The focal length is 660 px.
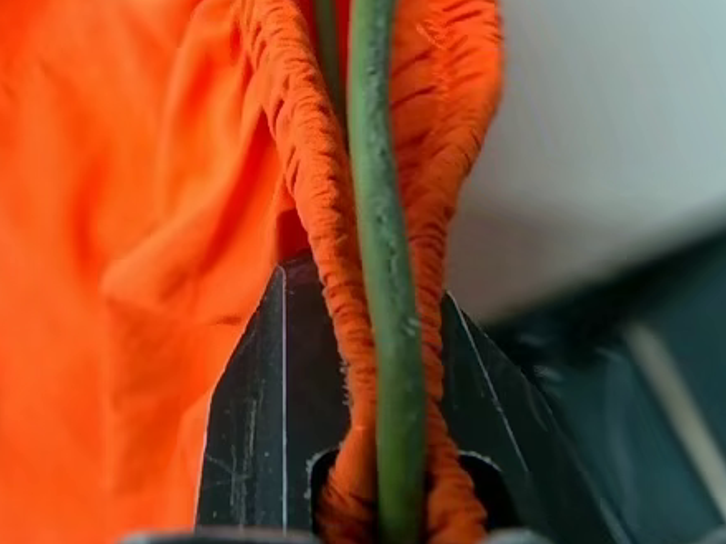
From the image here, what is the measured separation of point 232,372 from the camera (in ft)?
0.226

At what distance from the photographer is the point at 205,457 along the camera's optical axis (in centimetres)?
6.2

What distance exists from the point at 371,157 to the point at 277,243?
1.31 inches

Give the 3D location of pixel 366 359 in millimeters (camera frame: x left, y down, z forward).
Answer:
(0, 9, 66)

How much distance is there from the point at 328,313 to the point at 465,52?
0.121ft

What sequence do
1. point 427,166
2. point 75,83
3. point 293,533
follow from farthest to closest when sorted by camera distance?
1. point 75,83
2. point 427,166
3. point 293,533

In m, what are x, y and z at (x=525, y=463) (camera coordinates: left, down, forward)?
(-0.015, 0.017, 0.063)

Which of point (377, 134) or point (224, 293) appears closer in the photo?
point (377, 134)

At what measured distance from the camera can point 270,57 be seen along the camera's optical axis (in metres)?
0.073

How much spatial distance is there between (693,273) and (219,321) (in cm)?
14.7

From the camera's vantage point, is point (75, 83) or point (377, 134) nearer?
point (377, 134)

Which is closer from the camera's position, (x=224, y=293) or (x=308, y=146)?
(x=308, y=146)

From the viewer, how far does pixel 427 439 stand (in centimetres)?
6.3

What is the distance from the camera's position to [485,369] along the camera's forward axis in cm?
7.0

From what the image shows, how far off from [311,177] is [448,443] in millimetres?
30

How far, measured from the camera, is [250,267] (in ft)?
0.340

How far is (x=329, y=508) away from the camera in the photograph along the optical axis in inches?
2.36

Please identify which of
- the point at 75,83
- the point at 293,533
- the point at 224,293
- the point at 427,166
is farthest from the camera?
the point at 75,83

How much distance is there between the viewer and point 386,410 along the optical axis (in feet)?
0.205

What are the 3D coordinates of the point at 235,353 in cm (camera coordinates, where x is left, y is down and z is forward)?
(1.4, 0.9, 7.0)

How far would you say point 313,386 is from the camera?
0.065m

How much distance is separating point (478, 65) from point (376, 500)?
5.1 cm

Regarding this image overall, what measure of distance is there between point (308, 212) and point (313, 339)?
13 millimetres
